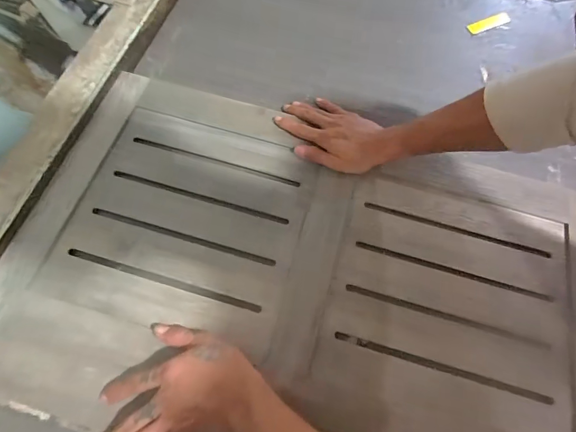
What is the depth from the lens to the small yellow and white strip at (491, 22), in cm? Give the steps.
Edges: (467, 31), (509, 16)
Physical size across the line of sight ≈ 8.4 cm
Apparent size = sqrt((509 - 467)^2 + (31 - 16)^2) = 45 px
Focal length ≈ 360 px
Distance from the camera = focal length * physical size / apparent size = 360 * 8.4 / 45 = 67.2 cm
